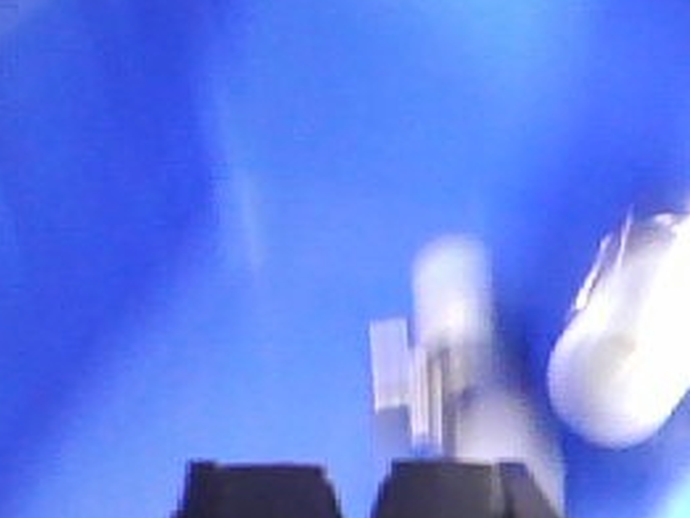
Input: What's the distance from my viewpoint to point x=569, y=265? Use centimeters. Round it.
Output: 45 centimeters.
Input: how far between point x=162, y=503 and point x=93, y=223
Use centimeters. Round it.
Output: 10 centimeters.
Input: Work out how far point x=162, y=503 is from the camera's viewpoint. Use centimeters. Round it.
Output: 44 centimeters.
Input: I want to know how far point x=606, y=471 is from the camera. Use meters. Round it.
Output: 0.38 meters.
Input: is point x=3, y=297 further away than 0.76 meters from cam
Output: No.
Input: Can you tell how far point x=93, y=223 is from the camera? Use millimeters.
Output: 438 millimeters.
